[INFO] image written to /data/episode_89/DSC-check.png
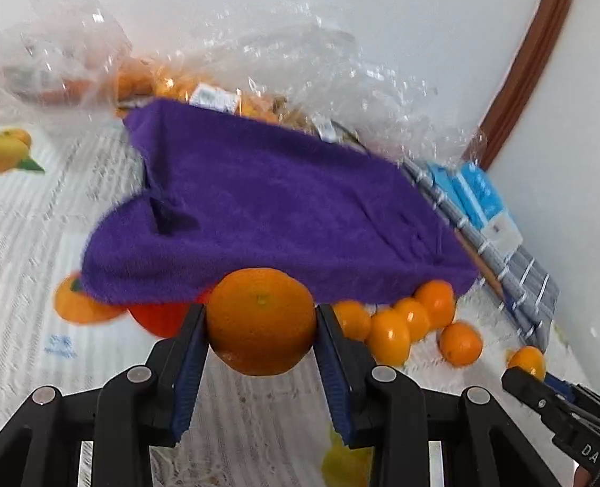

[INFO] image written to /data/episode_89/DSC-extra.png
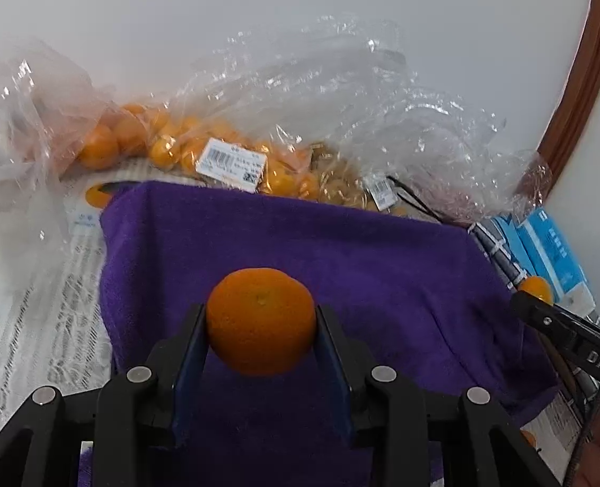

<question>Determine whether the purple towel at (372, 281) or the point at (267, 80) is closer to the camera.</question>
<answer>purple towel at (372, 281)</answer>
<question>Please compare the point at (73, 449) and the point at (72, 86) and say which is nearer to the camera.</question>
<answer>point at (73, 449)</answer>
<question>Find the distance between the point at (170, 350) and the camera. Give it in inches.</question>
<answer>3.4</answer>
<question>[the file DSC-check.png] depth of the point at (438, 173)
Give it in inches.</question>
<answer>19.1</answer>
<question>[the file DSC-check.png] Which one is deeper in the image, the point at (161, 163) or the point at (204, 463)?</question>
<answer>point at (161, 163)</answer>
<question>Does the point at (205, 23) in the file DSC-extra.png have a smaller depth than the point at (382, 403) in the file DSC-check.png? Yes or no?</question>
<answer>No</answer>
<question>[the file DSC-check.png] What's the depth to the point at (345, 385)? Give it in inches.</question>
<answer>3.0</answer>
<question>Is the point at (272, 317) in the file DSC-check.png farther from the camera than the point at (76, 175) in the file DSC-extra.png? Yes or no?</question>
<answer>No</answer>
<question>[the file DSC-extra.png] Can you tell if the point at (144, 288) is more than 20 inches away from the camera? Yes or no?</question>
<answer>No</answer>
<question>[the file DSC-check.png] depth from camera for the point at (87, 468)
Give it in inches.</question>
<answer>3.5</answer>
